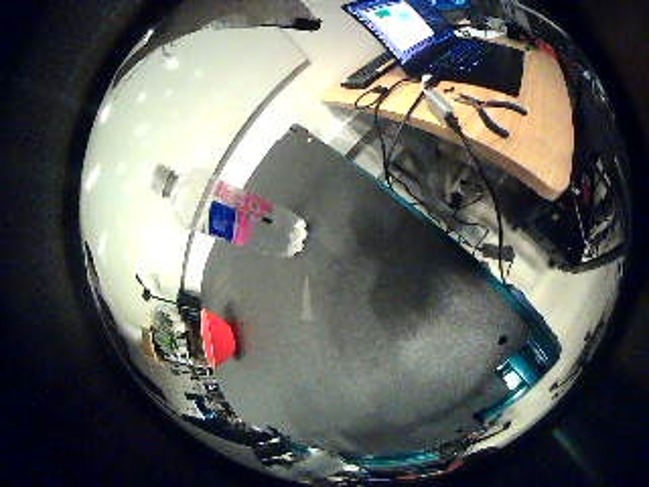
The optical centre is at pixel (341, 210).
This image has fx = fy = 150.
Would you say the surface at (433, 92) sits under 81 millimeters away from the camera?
No.

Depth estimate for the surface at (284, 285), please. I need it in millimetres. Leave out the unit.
213

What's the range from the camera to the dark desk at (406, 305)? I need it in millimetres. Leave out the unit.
121

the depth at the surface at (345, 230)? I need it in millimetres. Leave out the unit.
191

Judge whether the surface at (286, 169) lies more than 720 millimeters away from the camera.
No.

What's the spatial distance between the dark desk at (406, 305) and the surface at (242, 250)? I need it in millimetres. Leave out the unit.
421

